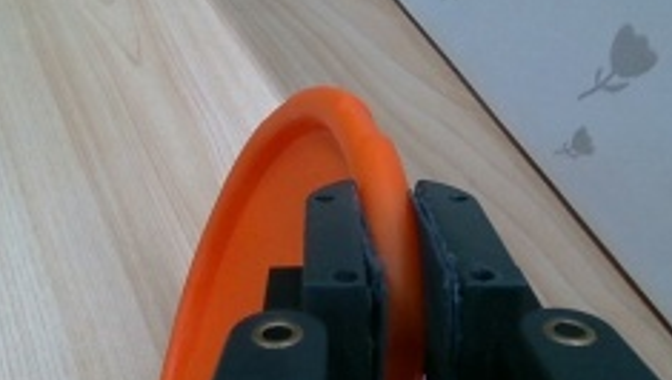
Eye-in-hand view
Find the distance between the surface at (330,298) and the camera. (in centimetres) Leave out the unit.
7.8

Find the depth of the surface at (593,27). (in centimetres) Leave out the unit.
22.5

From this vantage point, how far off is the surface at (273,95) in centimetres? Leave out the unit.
29.9

